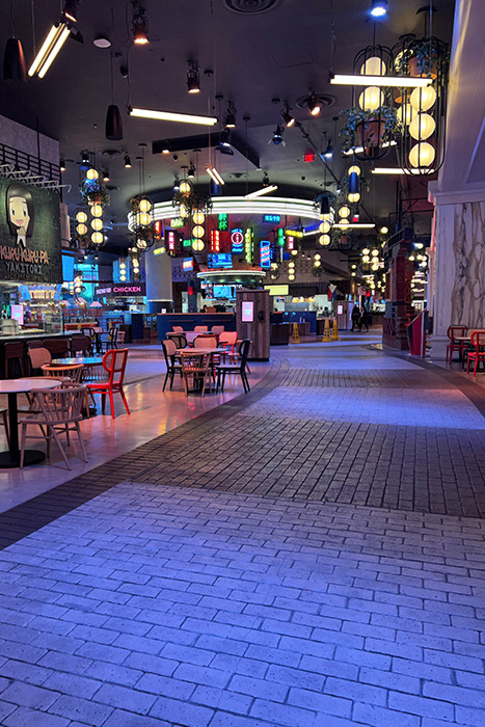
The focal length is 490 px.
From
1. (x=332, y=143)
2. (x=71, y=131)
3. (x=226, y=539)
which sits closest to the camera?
(x=226, y=539)

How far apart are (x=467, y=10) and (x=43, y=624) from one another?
20.8 feet

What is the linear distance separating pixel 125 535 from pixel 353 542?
136 centimetres

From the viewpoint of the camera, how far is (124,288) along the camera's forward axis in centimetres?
2972

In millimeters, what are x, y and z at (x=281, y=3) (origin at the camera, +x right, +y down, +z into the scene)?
(539, -4918, 6734)

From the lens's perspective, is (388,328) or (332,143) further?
(388,328)

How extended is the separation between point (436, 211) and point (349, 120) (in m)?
7.19

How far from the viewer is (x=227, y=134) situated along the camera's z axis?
1103 cm

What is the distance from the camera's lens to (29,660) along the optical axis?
1.89m

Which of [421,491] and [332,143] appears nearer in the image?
[421,491]

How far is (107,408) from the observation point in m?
7.21

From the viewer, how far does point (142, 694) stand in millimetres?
1713

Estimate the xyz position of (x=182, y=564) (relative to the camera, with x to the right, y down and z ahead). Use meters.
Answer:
(-0.32, 1.07, 2.62)

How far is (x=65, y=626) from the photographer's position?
2.10 m

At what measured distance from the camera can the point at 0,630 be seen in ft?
6.82

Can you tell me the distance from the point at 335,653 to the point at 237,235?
20.1 meters

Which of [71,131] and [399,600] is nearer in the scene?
[399,600]

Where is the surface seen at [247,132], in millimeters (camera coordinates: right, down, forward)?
(137, -6107, 13023)

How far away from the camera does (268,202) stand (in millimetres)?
19547

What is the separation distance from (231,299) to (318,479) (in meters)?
23.2

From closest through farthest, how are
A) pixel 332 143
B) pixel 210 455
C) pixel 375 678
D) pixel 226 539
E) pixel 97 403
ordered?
1. pixel 375 678
2. pixel 226 539
3. pixel 210 455
4. pixel 97 403
5. pixel 332 143

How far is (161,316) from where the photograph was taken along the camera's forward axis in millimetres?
18656

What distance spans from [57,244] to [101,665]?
1154 centimetres
